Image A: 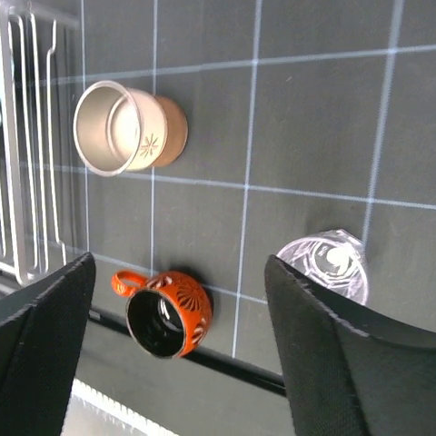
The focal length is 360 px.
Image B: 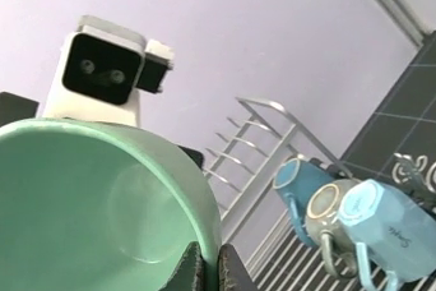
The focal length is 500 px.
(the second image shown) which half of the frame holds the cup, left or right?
Right
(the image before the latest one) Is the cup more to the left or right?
Left
